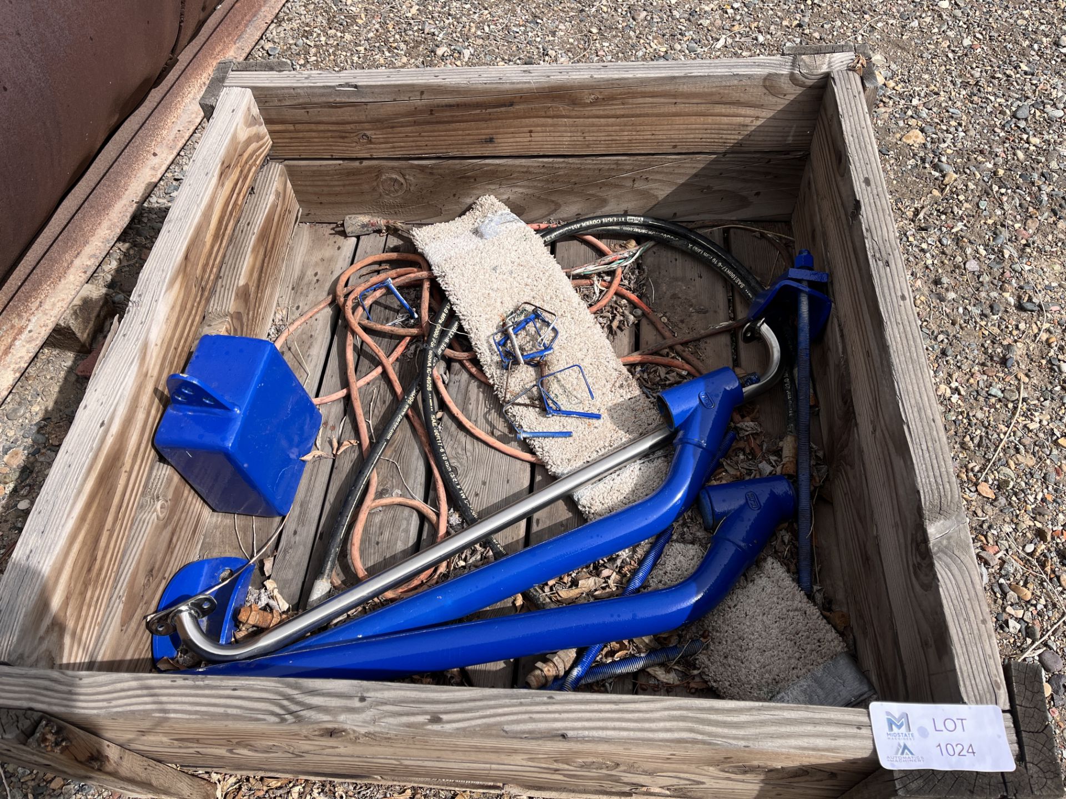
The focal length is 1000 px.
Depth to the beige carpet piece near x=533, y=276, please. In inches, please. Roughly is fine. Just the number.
56
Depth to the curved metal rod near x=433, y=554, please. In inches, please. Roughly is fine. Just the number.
47
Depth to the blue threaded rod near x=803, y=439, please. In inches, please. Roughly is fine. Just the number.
48
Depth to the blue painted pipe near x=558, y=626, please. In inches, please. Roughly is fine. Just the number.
43
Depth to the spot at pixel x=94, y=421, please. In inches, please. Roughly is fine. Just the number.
43
